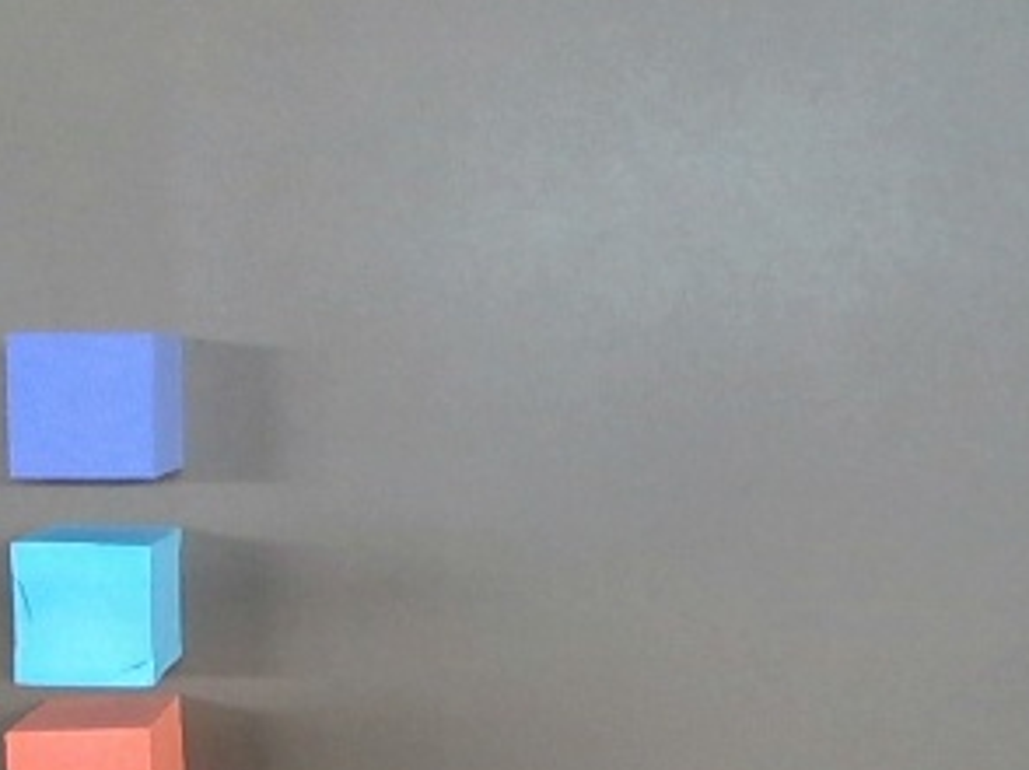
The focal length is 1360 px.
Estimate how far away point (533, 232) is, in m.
0.610
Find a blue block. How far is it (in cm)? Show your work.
Location: (99, 589)
Edges: (15, 607), (180, 607)
Span in pixels = 180 − 15 = 165 px
Real span ≈ 6.8 cm
Distance = focal length × real span / span in pixels = 1360 × 6.8 / 165 = 56.0 cm
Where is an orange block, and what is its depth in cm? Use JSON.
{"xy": [92, 764], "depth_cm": 57.3}
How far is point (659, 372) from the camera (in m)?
0.618
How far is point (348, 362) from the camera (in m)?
0.616
